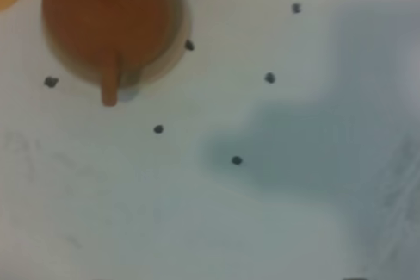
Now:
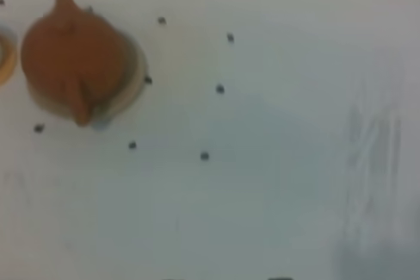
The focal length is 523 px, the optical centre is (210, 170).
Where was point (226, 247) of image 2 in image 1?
[238, 268]
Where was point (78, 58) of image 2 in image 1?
[117, 17]
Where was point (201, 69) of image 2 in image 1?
[254, 46]
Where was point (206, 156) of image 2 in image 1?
[238, 161]
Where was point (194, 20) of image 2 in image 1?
out of view
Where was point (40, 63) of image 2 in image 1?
[68, 12]
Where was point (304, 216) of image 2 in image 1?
[324, 249]
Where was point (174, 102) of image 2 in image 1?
[214, 84]
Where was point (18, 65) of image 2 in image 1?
out of view
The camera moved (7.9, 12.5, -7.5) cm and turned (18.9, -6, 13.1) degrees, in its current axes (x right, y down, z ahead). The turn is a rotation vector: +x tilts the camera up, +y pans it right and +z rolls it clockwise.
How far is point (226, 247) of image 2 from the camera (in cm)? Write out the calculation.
Same point in image 1: (238, 268)
Lens distortion: small
With the camera's turn undone = (238, 268) rotated by (-18.9, 6, -13.1) degrees = (347, 450)
Shift in y = 450 - 247 = 203 px
Pixels from centre = 450 - 170 = 280 px
Depth = (focal length * move down - pixels from centre * move ahead) / shift = (523 * 12.5 - 280 * (-7.5)) / 203 = (6537.5 - (-2100)) / 203 = 8637.5 / 203 = 42.5 cm
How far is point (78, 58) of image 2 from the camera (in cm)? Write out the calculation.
Same point in image 1: (117, 17)
Lens distortion: small
With the camera's turn undone = (117, 17) rotated by (-18.9, 6, -13.1) degrees = (163, 211)
Shift in y = 211 - 58 = 153 px
Pixels from centre = 211 - 170 = 41 px
Depth = (focal length * move down - pixels from centre * move ahead) / shift = (523 * 12.5 - 41 * (-7.5)) / 153 = (6537.5 - (-307.5)) / 153 = 6845 / 153 = 44.7 cm
